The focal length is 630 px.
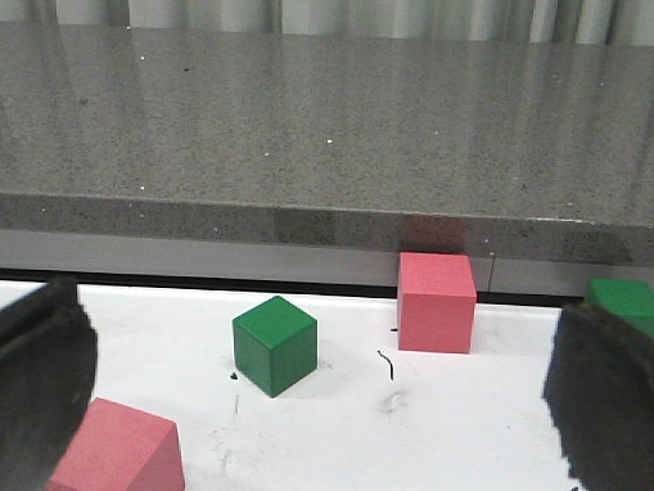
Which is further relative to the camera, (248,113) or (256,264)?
(248,113)

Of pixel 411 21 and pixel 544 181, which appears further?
pixel 411 21

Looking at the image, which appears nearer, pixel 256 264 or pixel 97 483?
pixel 97 483

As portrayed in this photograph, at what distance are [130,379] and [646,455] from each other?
48.1 cm

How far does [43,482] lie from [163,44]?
3.362 feet

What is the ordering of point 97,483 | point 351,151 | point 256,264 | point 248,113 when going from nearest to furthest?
point 97,483 → point 256,264 → point 351,151 → point 248,113

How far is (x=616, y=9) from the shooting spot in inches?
41.81

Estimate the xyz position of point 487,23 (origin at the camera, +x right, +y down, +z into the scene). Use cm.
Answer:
(27.8, -38.3, 106.2)

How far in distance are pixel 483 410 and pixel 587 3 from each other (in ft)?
2.73

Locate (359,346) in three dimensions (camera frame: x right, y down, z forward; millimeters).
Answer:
(27, 85, 543)

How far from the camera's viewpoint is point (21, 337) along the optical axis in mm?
79

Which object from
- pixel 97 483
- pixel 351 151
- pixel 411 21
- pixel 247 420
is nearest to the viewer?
pixel 97 483

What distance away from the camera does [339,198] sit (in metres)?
0.57

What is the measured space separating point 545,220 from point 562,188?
69 mm

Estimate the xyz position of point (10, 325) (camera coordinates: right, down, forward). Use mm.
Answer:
(-38, 9, 78)

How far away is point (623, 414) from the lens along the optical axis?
82 millimetres

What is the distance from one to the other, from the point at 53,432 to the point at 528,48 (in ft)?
3.51

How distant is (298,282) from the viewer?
609mm

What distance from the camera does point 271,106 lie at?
773 mm

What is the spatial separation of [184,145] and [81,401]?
597mm

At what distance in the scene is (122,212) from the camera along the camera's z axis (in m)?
0.57

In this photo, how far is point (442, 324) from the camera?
520 millimetres

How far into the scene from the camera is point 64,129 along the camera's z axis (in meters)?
0.70
